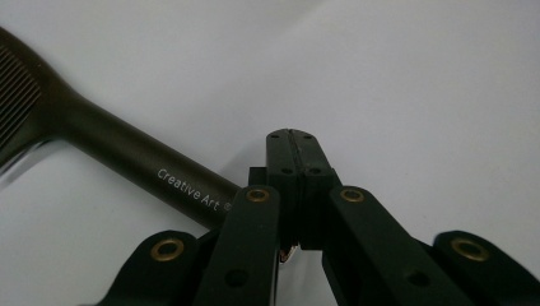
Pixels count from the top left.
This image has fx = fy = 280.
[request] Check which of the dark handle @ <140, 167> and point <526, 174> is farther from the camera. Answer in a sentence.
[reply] Point <526, 174> is the more distant one.
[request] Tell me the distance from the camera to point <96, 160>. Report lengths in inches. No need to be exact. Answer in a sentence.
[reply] I'd estimate 4 inches.
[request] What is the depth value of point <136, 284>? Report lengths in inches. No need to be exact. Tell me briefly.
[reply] Close to 2 inches.
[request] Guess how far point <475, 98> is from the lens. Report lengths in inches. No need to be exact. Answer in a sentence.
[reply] It's about 6 inches away.
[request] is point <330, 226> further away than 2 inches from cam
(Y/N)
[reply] Y
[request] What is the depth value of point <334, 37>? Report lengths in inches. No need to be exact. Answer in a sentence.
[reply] That's 6 inches.
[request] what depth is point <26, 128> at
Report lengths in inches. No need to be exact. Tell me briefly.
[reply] Looks like 5 inches.
